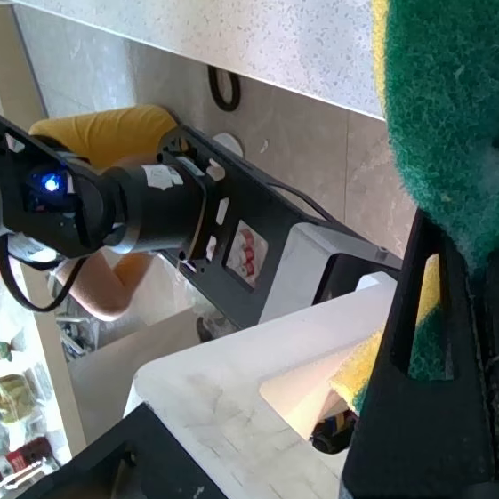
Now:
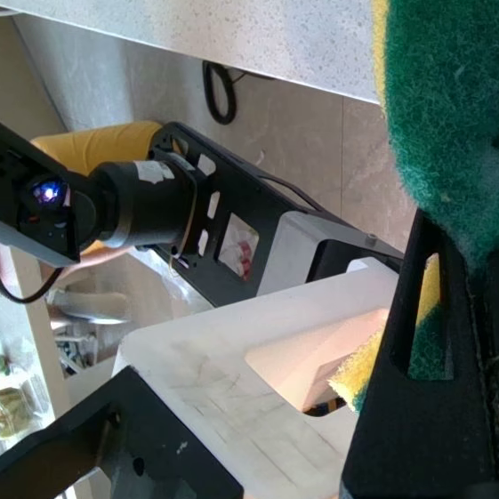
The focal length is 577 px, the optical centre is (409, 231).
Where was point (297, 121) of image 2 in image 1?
[302, 111]
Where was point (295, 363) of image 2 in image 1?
[307, 390]
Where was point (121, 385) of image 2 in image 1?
[136, 424]
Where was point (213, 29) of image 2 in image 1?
[224, 37]
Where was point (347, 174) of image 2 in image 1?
[351, 166]
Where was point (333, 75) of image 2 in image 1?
[348, 91]
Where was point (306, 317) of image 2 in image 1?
[319, 342]
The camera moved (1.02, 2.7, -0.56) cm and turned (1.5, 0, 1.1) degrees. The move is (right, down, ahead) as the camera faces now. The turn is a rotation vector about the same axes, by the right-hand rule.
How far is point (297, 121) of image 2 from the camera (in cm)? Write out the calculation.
In image 1: (302, 111)
Lens distortion: small
Corrected for the turn = (302, 111) rotated by (-1.5, 0, -1.1) degrees = (300, 129)
Shift in y = 129 - 121 = 8 px, too small to triangulate
Depth by eye ≈ 182.9 cm
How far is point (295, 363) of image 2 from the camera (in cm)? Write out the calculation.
In image 1: (307, 390)
Lens distortion: small
Corrected for the turn = (307, 390) rotated by (-1.5, 0, -1.1) degrees = (309, 408)
Shift in y = 408 - 363 = 45 px
Pixels from centre = 408 - 231 = 177 px
Depth = (focal length · move down - pixels from centre · move ahead) / shift = (577 · 2.7 - 177 · (-0.56)) / 45 = (1557.9 - (-99.12)) / 45 = 1657.02 / 45 = 36.8 cm
